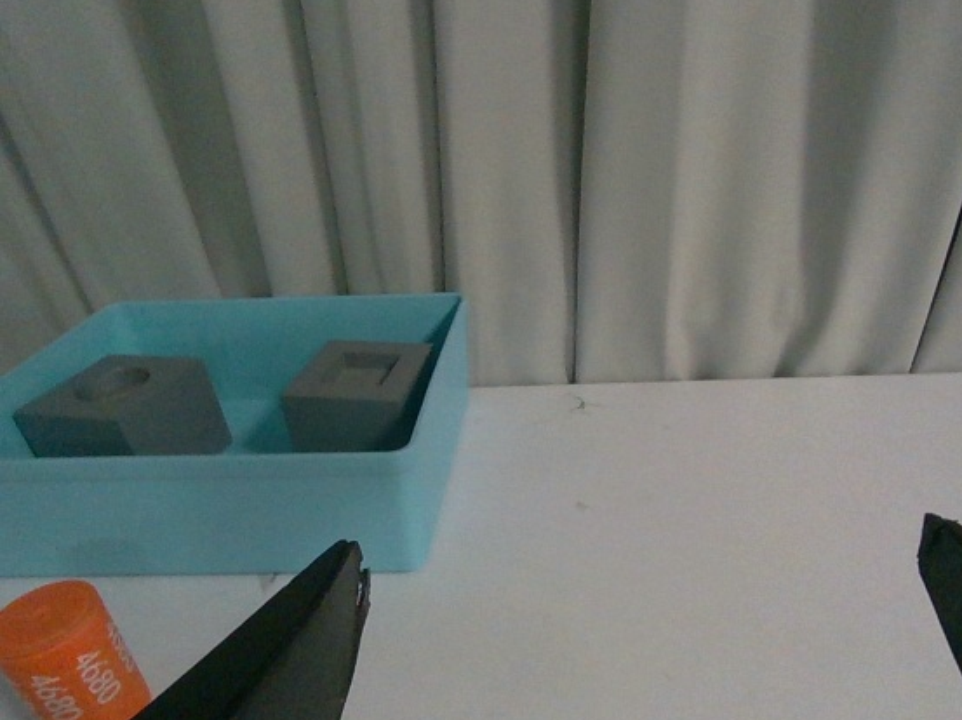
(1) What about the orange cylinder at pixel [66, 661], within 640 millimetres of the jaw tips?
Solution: Yep.
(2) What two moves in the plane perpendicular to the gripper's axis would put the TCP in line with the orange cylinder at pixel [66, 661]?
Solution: Left 237 millimetres, down 200 millimetres.
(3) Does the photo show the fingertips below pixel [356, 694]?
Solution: Nope.
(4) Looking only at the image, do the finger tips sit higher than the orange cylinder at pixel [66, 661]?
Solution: Yep.
